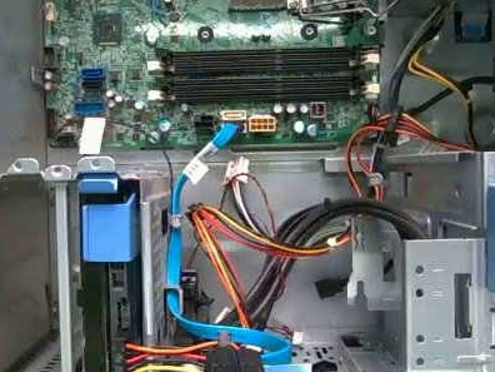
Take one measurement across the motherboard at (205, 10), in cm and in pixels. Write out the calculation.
Physical span: about 24.5 cm
Edges: (45, 10), (385, 10)
Apparent span = 385 - 45 = 340 px
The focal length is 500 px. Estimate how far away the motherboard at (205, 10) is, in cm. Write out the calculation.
Distance from the camera = focal length * physical span / apparent span = 500 * 24.5 / 340 = 36.0 cm
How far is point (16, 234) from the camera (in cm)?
32.5
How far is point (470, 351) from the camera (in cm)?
21.5
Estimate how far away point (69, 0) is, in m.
0.367
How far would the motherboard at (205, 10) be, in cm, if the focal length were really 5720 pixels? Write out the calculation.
Distance from the camera = focal length * physical span / apparent span = 5720 * 24.5 / 340 = 412.2 cm
